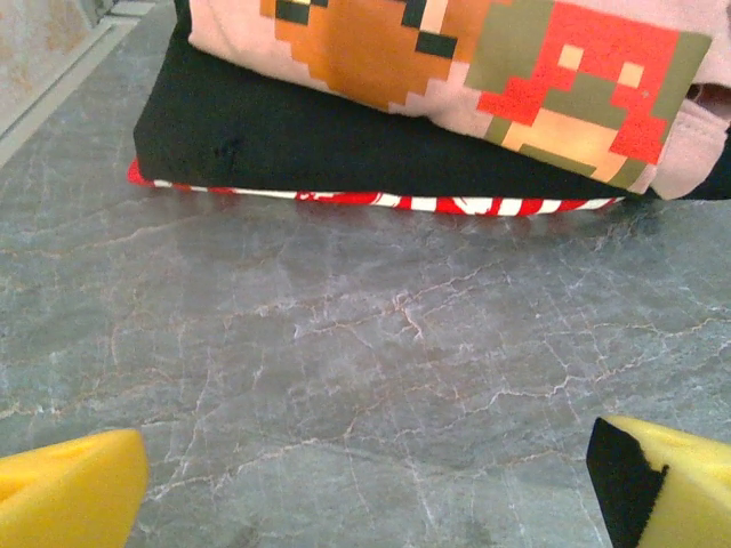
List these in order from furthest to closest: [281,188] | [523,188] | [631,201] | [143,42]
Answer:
[143,42] → [631,201] → [281,188] → [523,188]

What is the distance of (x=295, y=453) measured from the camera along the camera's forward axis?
0.496 feet

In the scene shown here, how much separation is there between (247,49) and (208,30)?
0.021 metres

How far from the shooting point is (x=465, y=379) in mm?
167

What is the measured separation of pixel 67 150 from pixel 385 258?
0.191m

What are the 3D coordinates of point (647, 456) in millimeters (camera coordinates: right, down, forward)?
(47, 30, 73)

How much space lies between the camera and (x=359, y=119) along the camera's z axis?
0.579ft

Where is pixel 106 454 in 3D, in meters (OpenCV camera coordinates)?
(-0.045, 0.032, 0.080)

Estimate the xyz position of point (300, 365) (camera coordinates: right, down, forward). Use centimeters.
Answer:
(-2.2, 3.4, 17.0)

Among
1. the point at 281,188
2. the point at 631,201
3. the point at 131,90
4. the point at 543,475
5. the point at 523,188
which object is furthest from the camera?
the point at 131,90

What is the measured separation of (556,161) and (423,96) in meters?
0.055

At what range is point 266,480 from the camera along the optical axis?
0.480 ft

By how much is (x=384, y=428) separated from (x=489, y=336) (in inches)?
2.21

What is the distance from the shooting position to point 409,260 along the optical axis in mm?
200

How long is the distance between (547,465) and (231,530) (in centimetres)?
10.4

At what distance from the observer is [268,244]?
0.676ft

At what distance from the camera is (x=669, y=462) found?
0.069m

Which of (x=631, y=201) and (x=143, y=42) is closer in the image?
(x=631, y=201)

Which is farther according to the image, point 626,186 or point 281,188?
point 281,188

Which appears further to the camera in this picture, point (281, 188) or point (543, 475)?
point (281, 188)

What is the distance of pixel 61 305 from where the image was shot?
0.187m

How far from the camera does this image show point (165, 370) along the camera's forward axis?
6.67 inches

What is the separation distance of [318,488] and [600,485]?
8.9 centimetres
